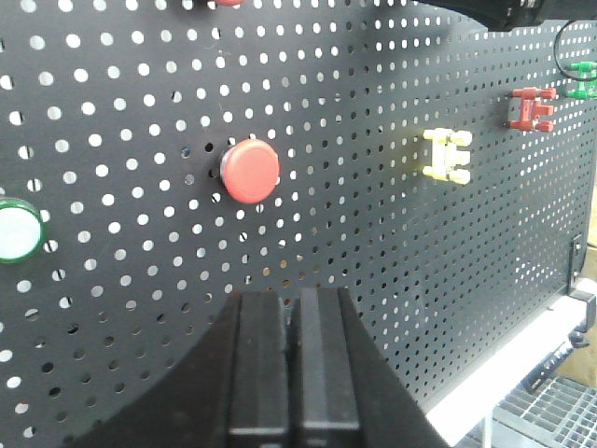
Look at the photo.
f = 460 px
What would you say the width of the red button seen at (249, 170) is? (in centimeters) About 3.6 cm.
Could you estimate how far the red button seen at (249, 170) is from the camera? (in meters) About 0.267 m.
